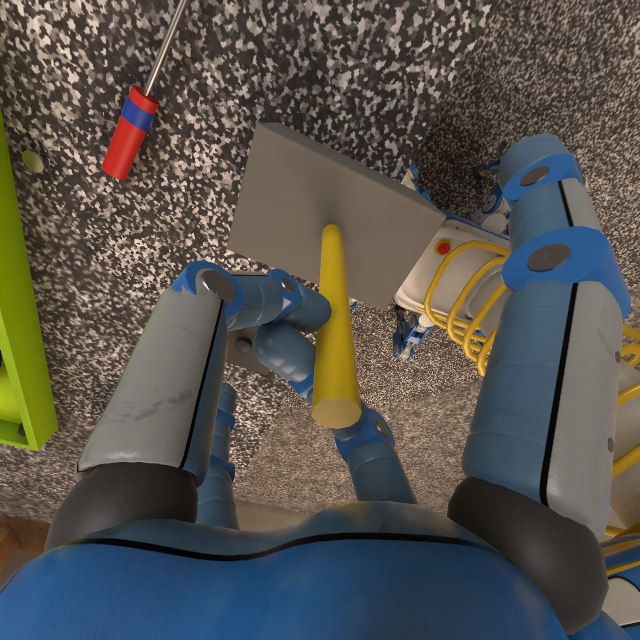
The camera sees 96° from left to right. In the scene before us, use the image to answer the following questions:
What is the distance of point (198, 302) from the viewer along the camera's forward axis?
0.220 feet

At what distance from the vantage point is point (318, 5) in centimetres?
23.3

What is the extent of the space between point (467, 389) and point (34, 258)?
5.554 feet

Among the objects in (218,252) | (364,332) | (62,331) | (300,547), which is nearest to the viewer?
(300,547)

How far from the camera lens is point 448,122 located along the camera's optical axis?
86.2 cm

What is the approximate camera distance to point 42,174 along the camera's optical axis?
311 mm

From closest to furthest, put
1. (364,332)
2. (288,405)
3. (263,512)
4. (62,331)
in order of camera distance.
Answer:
(62,331), (364,332), (288,405), (263,512)

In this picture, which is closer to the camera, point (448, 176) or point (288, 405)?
point (448, 176)

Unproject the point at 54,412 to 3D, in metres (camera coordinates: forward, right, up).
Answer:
(0.543, -0.506, -0.176)

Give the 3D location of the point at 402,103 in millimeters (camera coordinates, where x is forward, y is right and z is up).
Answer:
(268, 78, 204)

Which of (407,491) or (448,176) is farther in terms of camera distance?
(448,176)

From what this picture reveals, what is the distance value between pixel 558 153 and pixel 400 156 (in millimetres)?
248

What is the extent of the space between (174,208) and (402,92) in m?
0.265

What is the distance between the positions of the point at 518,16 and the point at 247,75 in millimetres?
929

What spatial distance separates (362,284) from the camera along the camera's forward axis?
0.266 metres

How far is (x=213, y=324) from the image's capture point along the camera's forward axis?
6.6cm

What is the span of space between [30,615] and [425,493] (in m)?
2.656

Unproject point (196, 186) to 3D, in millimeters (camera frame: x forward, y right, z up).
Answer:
(314, -136, 147)

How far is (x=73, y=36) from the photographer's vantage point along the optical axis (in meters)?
0.248

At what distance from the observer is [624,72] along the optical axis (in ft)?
2.582

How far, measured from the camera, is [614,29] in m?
0.740

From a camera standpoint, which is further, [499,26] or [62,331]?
[499,26]
